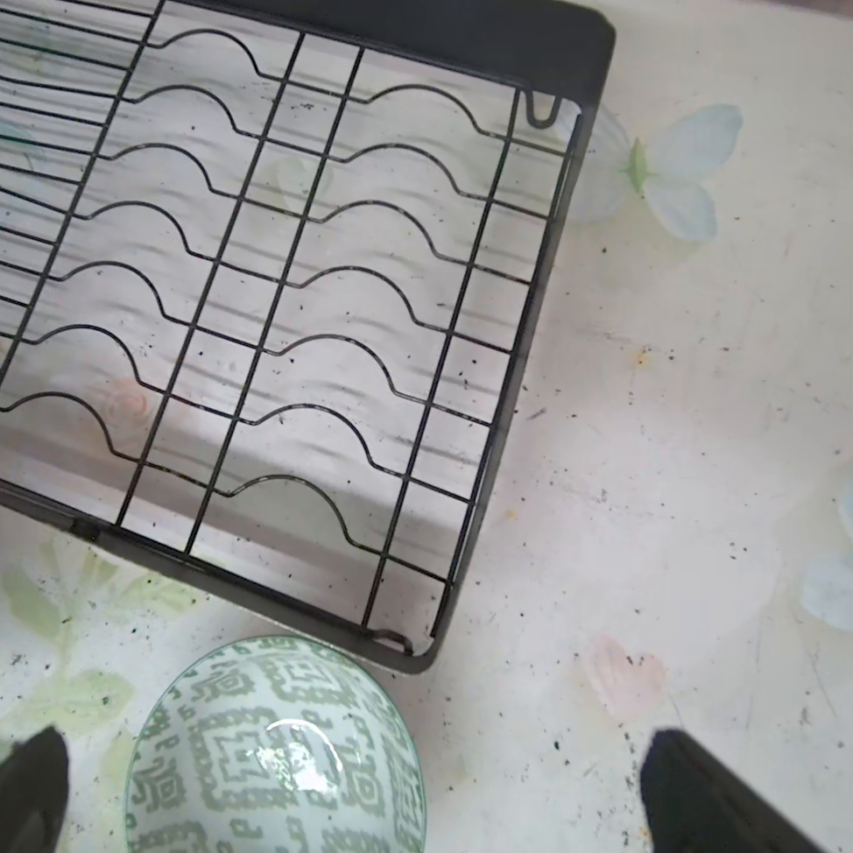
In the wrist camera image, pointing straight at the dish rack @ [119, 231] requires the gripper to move up.
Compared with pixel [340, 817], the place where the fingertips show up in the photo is higher.
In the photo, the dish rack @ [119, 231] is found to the left of the gripper.
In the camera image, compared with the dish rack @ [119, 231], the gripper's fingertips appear lower.
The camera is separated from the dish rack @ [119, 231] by 12.9 inches.
